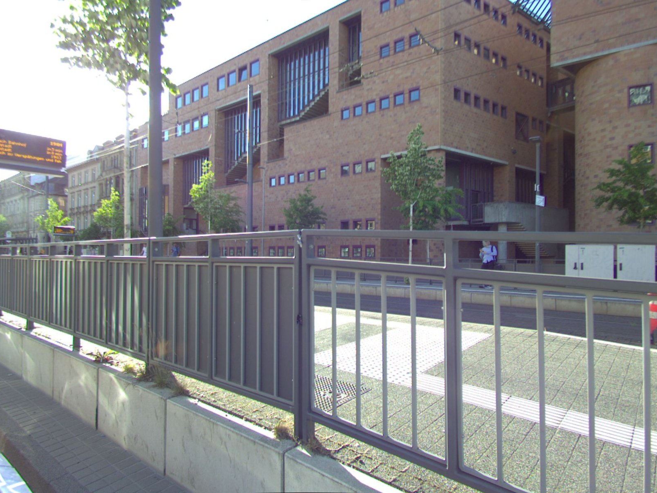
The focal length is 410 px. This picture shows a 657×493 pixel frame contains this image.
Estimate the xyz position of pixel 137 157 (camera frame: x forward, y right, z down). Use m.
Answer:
(54.78, -26.18, -11.83)

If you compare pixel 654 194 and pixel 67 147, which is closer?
pixel 67 147

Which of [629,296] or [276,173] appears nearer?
[629,296]

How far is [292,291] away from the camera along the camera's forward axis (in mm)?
14821

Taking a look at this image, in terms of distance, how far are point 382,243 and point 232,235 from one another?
95.0ft

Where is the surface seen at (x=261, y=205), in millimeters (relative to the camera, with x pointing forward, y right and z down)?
(38863, -6422, -3781)

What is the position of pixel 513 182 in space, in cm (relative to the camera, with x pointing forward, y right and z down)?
(3356, 1478, -495)

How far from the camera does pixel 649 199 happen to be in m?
19.5

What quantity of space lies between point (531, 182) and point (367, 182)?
16.6m

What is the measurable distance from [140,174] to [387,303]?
51800 mm

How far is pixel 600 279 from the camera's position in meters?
11.8

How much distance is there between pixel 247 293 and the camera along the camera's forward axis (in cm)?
1427

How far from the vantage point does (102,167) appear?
204 ft

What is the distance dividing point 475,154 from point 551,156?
42.9 feet

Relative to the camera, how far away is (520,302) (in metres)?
10.6

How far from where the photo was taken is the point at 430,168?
1530 centimetres

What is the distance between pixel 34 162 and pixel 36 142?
0.42m

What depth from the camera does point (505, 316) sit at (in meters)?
9.11

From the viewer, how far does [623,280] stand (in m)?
11.5

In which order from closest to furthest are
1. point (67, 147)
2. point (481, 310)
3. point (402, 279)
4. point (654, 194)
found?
point (67, 147) → point (481, 310) → point (402, 279) → point (654, 194)

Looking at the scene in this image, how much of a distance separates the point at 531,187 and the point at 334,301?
3232 centimetres

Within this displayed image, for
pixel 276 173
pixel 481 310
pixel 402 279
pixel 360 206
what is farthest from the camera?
pixel 276 173

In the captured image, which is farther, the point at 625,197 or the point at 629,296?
the point at 625,197
